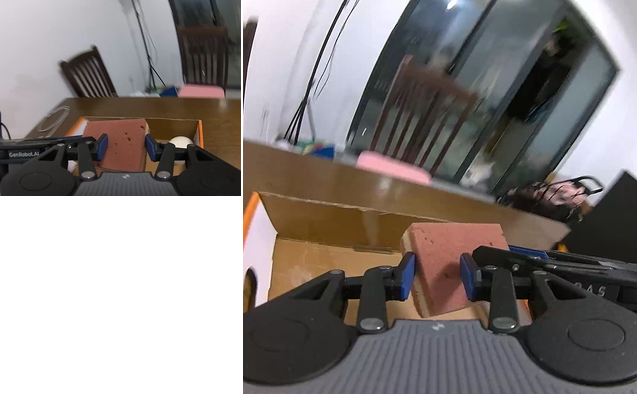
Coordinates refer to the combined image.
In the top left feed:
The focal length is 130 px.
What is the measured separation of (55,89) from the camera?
73.9cm

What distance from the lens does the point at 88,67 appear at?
92.6 cm

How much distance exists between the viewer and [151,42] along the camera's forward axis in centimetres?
152.5

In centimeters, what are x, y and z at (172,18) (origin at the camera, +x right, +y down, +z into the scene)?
(61.3, -98.6, 126.3)

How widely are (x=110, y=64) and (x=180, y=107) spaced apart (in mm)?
979

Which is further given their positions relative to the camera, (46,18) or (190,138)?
(46,18)

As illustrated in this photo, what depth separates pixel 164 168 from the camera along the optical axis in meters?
0.058

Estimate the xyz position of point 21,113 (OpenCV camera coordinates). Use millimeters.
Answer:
(-539, 71, 539)

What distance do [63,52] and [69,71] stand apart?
0.167 metres

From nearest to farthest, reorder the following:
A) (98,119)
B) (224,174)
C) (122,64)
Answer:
(224,174)
(98,119)
(122,64)

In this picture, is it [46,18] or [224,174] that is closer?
[224,174]

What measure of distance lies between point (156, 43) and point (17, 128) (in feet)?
5.437

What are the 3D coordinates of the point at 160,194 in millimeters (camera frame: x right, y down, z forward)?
(16, 38, 39)

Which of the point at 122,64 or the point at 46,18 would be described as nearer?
the point at 46,18

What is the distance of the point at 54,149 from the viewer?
0.261 feet

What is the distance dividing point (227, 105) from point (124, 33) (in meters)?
1.441

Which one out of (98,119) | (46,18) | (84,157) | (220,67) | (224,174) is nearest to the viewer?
(224,174)

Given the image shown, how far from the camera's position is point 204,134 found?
26.6 cm

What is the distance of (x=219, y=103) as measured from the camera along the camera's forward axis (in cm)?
33.3

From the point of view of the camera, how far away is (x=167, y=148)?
0.086m

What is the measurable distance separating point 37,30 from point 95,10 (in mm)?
647

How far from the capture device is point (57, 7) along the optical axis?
66.6 cm

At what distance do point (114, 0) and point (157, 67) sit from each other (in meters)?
1.079
